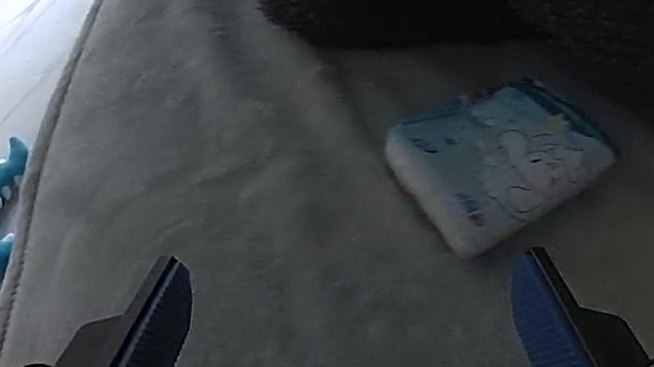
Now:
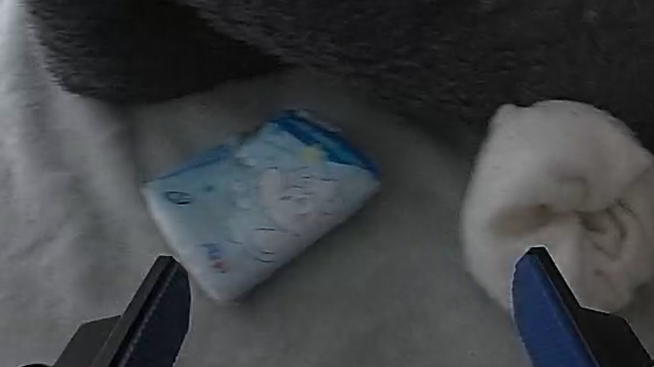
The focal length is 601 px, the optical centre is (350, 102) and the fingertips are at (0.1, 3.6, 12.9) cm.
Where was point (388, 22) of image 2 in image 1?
out of view
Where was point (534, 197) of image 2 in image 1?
out of view
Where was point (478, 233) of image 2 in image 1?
out of view
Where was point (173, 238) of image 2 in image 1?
[421, 185]
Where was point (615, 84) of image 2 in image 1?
out of view
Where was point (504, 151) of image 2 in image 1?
out of view
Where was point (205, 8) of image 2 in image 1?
out of view
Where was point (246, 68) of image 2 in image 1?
[466, 34]
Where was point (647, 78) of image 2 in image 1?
out of view
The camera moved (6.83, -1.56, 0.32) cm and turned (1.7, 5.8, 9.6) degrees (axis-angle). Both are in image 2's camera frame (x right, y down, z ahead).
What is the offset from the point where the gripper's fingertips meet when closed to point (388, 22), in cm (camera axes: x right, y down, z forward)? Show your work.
Same point in image 1: out of view, so can't triangulate
Estimated depth ≈ 19.3 cm
Right of the camera = (x - centre x) · depth / focal length = (388 - 350) · 19.3 / 601 = 1.2 cm
Down from the camera = (y - centre y) · depth / focal length = (22 - 102) · 19.3 / 601 = -2.6 cm
From the fingertips = (right, down, depth) - fingertips = (1.2, -2.6, 19.3) - (0.1, 3.6, 12.9) = (1.1, -6.2, 6.4) cm
Would closing now pinch that exact spot? no
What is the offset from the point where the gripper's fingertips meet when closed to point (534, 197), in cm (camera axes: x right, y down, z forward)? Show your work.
Same point in image 1: out of view, so can't triangulate
Estimated depth ≈ 15.6 cm
Right of the camera ≈ 5.0 cm
Down from the camera ≈ 2.6 cm
From the fingertips = (right, down, depth) - fingertips = (5.0, 2.6, 15.6) - (0.1, 3.6, 12.9) = (4.9, -1.0, 2.7) cm
Would closing now pinch that exact spot? no
